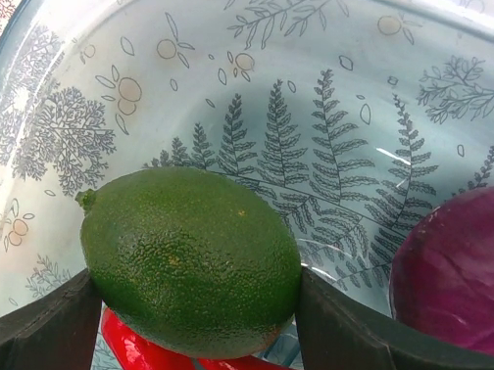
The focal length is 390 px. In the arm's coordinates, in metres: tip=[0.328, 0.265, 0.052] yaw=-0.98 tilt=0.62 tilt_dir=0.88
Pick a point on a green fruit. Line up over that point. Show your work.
Green fruit: pixel (193, 260)
Where the gripper would land: (199, 277)
Offset right in the picture ≈ 0.005 m
Offset up in the picture ≈ 0.018 m
Picture right, in the arm's axes = (cos(yaw), sin(yaw)) = (cos(-0.98), sin(-0.98)) = (0.557, -0.830)
Picture up, in the arm's axes = (-sin(yaw), cos(yaw)) = (0.830, 0.557)
Move = offset right * picture right + offset up * picture up = 0.005 * (0.557, -0.830) + 0.018 * (0.830, 0.557) = (0.018, 0.006) m
Target = tip + move = (0.328, 0.265) + (0.018, 0.006) = (0.346, 0.271) m
Length of the move = sqrt(0.018^2 + 0.006^2) = 0.019 m
Lined up before moving (within 0.02 m)? 0.019 < 0.02, so yes
